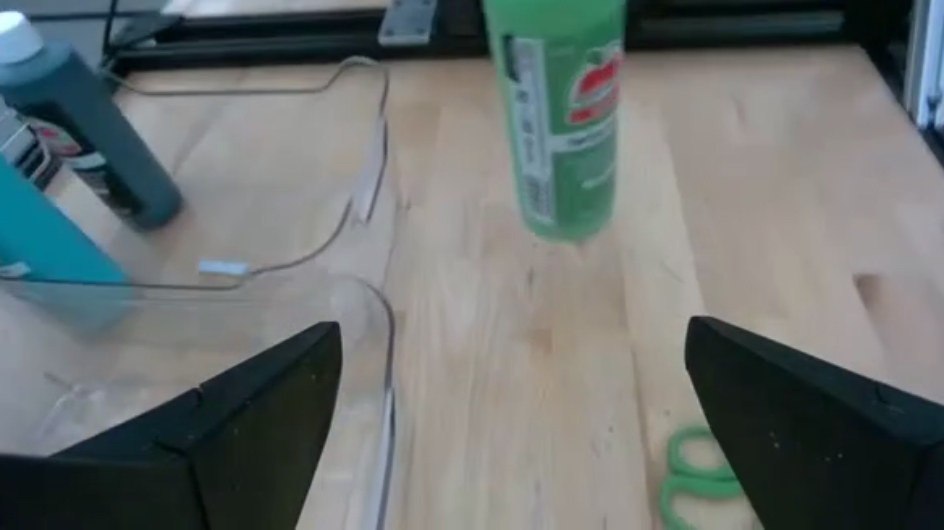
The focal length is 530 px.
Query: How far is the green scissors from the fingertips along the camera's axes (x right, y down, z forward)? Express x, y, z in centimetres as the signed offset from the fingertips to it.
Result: [11.5, 10.1, 15.0]
